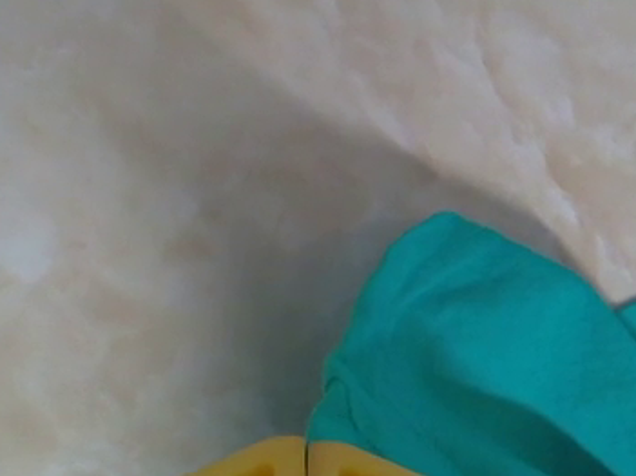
depth of point (167, 154)
About 20.1 centimeters.
Say the depth of point (502, 145).
About 23.6 centimeters.
How far does point (375, 299) lie from the point of view of this shot?
About 21.5 centimeters.
Calculate the distance from point (604, 319) to point (616, 67).
About 9.0 centimeters.
